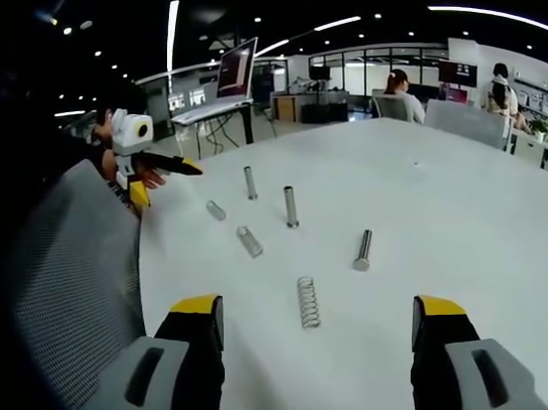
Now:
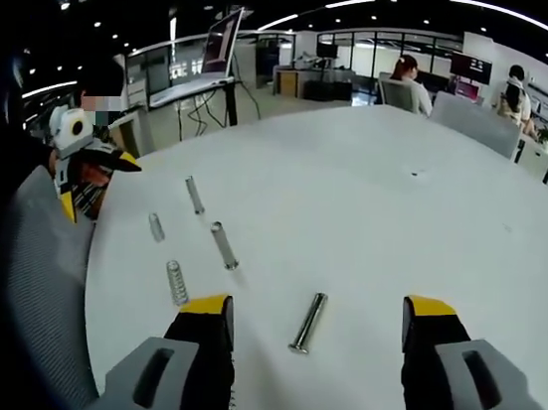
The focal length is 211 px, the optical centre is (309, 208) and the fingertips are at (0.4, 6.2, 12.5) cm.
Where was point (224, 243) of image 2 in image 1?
[291, 204]
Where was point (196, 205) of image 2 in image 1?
[250, 191]
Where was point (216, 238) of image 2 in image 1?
[286, 198]
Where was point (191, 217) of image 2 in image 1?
[246, 202]
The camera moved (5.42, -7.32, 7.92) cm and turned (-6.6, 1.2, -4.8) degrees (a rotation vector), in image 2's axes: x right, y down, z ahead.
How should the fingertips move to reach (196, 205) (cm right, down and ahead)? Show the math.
Match in image 1: (250, 191)
Lens distortion: too large to triangulate
Depth by eye ≈ 26.0 cm
Right of the camera ≈ -15.5 cm
Down from the camera ≈ -0.5 cm
From the fingertips = (right, down, depth) - fingertips = (-15.5, -0.5, 26.0) - (0.4, 6.2, 12.5) = (-15.9, -6.7, 13.5) cm
Between the fingers? no
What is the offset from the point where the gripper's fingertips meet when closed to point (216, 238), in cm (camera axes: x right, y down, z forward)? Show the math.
Match in image 1: (286, 198)
Lens distortion: too large to triangulate
Depth by eye ≈ 17.5 cm
Right of the camera ≈ -8.4 cm
Down from the camera ≈ 2.7 cm
From the fingertips = (right, down, depth) - fingertips = (-8.4, 2.7, 17.5) - (0.4, 6.2, 12.5) = (-8.8, -3.5, 5.0) cm
Between the fingers? no
